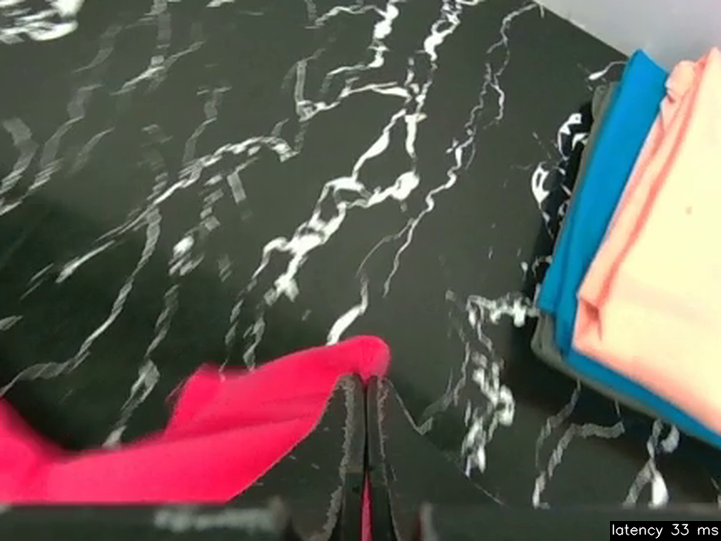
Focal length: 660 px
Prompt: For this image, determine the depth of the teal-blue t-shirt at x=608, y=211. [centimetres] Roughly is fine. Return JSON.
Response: {"estimate_cm": 37}

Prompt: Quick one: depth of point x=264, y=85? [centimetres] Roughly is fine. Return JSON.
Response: {"estimate_cm": 39}

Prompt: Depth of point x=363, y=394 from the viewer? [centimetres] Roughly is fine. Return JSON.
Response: {"estimate_cm": 13}

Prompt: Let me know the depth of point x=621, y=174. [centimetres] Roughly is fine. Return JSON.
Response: {"estimate_cm": 38}

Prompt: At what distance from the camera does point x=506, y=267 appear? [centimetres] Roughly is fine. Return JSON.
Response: {"estimate_cm": 38}

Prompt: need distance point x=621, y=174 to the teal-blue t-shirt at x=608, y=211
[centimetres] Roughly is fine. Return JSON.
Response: {"estimate_cm": 3}

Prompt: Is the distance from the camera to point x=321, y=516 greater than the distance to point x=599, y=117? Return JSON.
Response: {"estimate": false}

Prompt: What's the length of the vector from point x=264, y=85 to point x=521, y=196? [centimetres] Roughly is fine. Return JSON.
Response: {"estimate_cm": 17}

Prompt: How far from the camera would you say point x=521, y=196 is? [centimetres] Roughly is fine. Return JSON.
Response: {"estimate_cm": 40}

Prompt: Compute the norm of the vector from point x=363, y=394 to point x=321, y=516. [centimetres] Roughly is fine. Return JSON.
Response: {"estimate_cm": 6}

